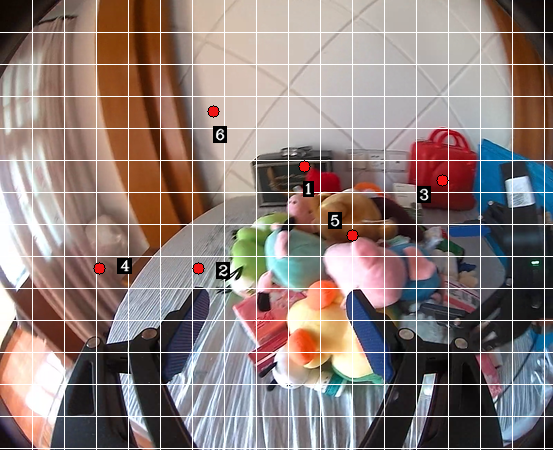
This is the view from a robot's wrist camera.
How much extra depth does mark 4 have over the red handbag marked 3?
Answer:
0.500 meters.
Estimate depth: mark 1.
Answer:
0.685 meters.
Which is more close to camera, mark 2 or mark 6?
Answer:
Mark 2.
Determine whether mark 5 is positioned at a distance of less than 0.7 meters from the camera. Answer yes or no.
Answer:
Yes.
